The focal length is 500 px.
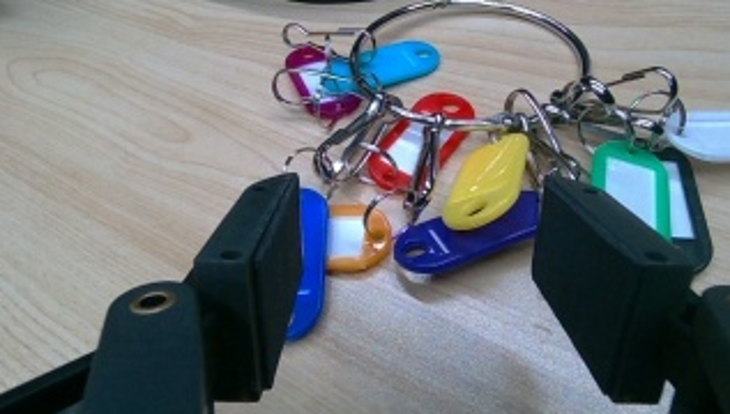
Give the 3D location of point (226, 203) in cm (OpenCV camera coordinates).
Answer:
(-4.5, -0.1, 16.4)

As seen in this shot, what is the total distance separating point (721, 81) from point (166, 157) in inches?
7.79

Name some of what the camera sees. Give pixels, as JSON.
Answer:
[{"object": "key ring", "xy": [487, 192]}]

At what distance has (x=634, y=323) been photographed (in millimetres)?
71

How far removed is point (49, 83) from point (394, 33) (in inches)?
6.08

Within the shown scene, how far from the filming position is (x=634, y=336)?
7.2 cm

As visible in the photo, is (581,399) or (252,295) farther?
(581,399)

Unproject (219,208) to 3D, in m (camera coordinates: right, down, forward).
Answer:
(-0.047, 0.000, 0.163)

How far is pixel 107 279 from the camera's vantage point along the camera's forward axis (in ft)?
0.497

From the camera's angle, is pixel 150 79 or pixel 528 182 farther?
pixel 150 79

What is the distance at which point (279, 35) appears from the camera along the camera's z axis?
0.731 ft

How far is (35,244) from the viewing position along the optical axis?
165 millimetres

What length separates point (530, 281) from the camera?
0.132 meters

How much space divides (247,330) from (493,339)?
73 millimetres

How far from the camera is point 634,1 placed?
20.5 centimetres

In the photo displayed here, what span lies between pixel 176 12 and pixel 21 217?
127mm

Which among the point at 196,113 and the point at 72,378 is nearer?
the point at 72,378

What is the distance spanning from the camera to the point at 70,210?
172 mm
